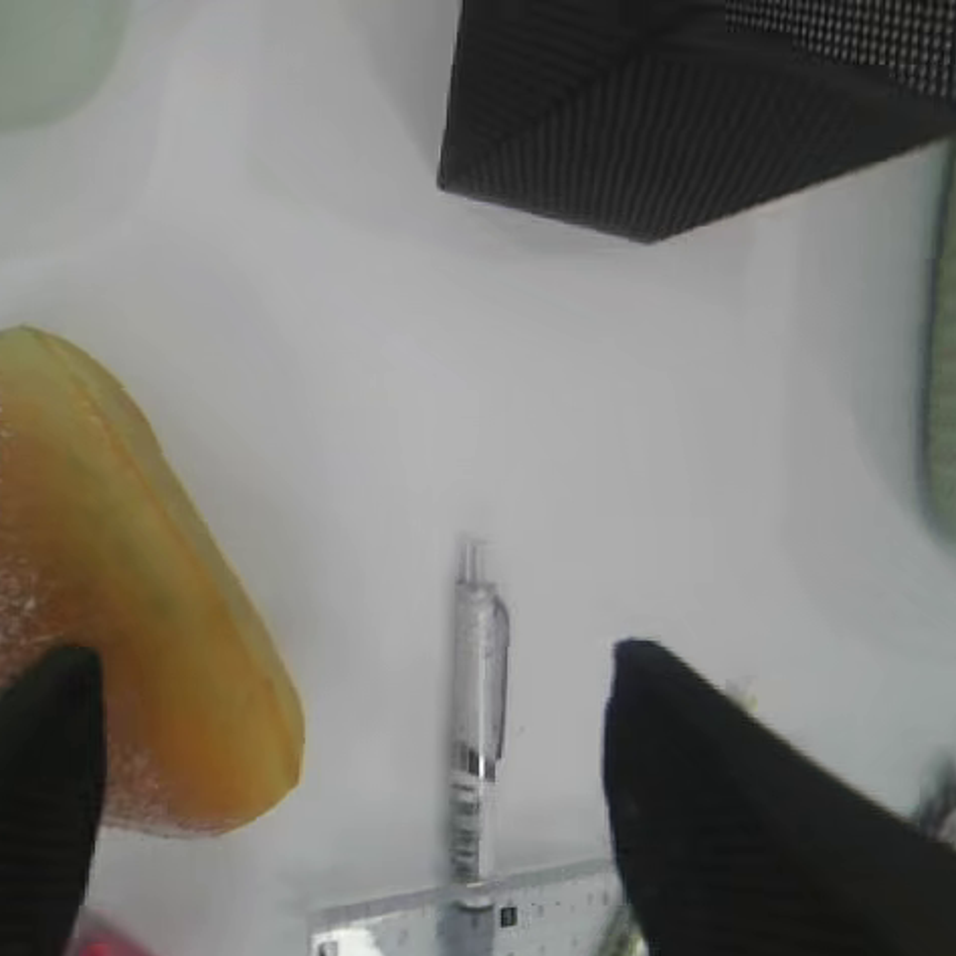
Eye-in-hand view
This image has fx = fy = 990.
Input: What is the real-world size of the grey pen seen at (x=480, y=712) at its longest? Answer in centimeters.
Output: Roughly 8.9 cm at its longest.
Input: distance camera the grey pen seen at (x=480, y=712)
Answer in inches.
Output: 10.3 in.
